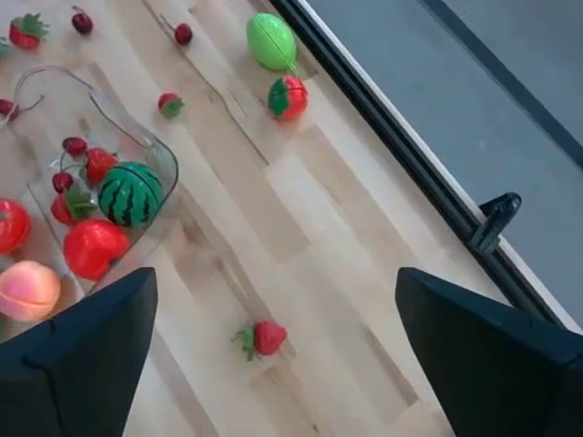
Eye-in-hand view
- What distance is the spot at pixel x=577, y=51 from the camera at? I need it in m.
= 1.731
- How far is the spot at pixel x=347, y=24 away from the spot at pixel x=301, y=414? I need it in m.
= 1.557
- Along the viewing direction, how far away is the spot at pixel x=301, y=414? I need it in m.
= 0.373
- Is the spot at pixel x=347, y=24 nearer than 1 meter to the camera or not? True or false?
= false
- what is distance of the spot at pixel x=146, y=121 to the camera
I need it in m.
= 0.432
